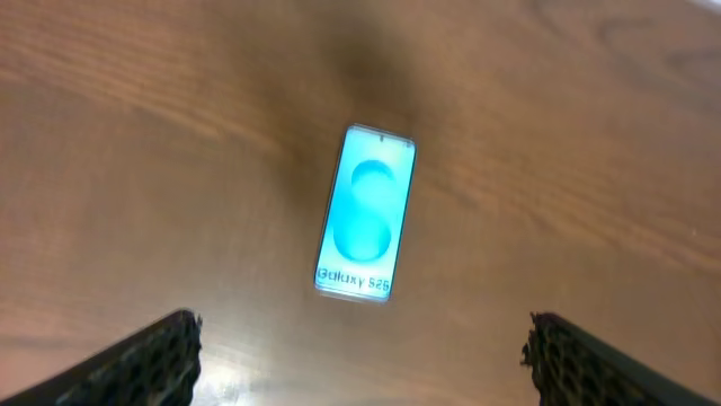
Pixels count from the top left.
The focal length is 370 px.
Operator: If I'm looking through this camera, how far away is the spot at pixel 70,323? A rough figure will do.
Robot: 28 centimetres
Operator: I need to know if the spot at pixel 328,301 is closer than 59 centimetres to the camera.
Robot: Yes
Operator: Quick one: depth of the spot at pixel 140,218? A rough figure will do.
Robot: 29 centimetres
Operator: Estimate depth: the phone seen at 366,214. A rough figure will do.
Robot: 32 centimetres
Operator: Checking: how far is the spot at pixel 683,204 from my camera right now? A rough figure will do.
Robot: 41 centimetres
